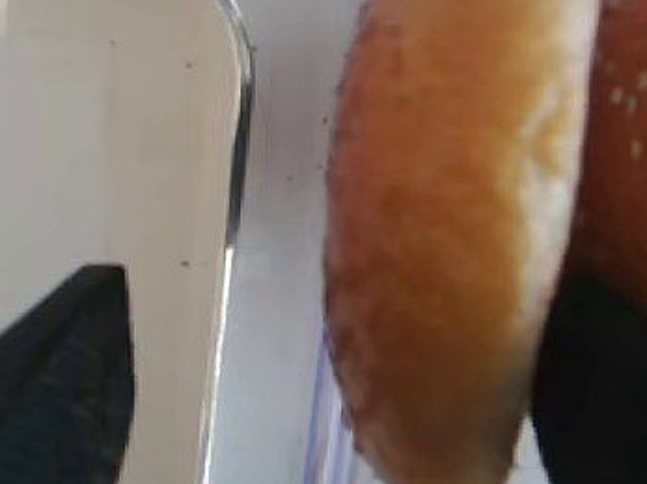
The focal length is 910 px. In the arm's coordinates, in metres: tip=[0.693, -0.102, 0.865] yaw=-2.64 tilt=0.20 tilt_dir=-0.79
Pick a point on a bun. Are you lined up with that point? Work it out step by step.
Bun: at (454, 166)
Spot straight below the gripper: (333, 324)
Gap right in the picture ~ 0.013 m
Gap up in the picture ~ 0.026 m
Picture right, in the arm's axes = (cos(yaw), sin(yaw)) = (cos(-2.64), sin(-2.64)) = (-0.877, -0.481)
Picture up, in the arm's axes = (-sin(yaw), cos(yaw)) = (0.481, -0.877)
Move = gap right * picture right + gap up * picture up = 0.013 * (-0.877, -0.481) + 0.026 * (0.481, -0.877) = (0.001, -0.029) m
Target = tip + move = (0.693, -0.102) + (0.001, -0.029) = (0.694, -0.131) m
Length of the move = sqrt(0.001**2 + (-0.029)**2) = 0.029 m
Lined up (within 0.02 m)? 0.029 >= 0.02, so no
